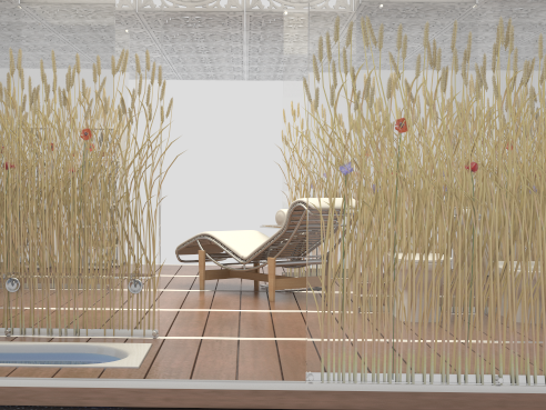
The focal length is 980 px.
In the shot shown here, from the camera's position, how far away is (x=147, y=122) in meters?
5.85

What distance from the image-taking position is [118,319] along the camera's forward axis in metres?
5.87

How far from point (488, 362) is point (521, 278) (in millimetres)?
419

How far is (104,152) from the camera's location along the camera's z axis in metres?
5.84

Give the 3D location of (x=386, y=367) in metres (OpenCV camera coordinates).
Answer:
(0.53, 0.75, 4.66)

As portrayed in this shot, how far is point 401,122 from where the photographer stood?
15.2ft

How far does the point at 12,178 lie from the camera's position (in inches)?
229

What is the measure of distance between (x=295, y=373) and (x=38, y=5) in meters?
2.69

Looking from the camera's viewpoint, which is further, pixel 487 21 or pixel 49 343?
pixel 49 343

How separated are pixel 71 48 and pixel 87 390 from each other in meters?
2.18

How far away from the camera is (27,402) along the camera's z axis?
4.64 meters

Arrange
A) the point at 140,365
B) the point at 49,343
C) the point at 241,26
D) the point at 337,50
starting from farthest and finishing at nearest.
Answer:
the point at 241,26, the point at 49,343, the point at 140,365, the point at 337,50

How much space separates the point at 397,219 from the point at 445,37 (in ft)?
2.90

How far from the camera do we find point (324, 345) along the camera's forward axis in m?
4.65

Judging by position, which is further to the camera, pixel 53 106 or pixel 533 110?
pixel 53 106

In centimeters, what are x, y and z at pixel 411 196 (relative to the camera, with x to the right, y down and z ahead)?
(64, -4, 464)

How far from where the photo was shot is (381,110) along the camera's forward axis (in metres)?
4.63

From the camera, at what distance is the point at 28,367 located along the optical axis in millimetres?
4939

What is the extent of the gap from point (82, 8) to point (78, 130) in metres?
0.74

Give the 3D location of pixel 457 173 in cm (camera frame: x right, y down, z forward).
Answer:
(86, -15, 465)

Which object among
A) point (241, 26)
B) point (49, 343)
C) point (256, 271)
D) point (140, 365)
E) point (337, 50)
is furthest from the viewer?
point (241, 26)

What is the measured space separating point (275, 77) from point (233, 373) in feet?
43.2
